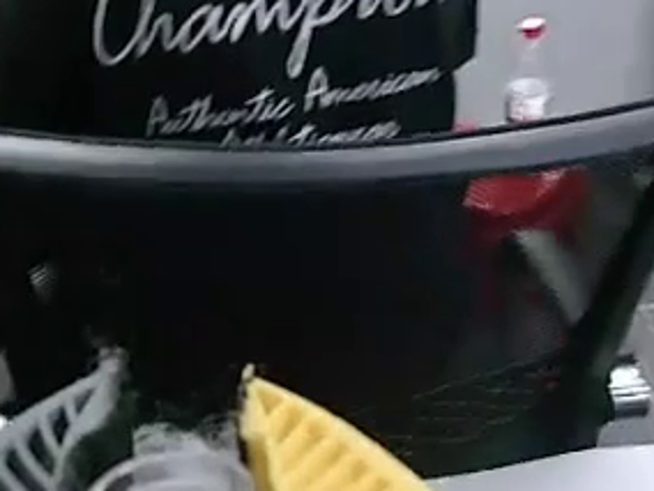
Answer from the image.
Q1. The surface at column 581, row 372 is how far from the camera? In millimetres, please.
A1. Approx. 745 millimetres.

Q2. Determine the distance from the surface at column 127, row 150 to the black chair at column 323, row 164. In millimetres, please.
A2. Approx. 103 millimetres.

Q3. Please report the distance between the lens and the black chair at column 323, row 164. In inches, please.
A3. Approx. 21.0 inches.

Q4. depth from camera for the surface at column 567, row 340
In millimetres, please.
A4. Approx. 740 millimetres.

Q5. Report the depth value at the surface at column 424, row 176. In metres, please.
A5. Approx. 0.537 metres.

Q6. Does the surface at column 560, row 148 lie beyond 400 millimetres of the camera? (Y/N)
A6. Y.

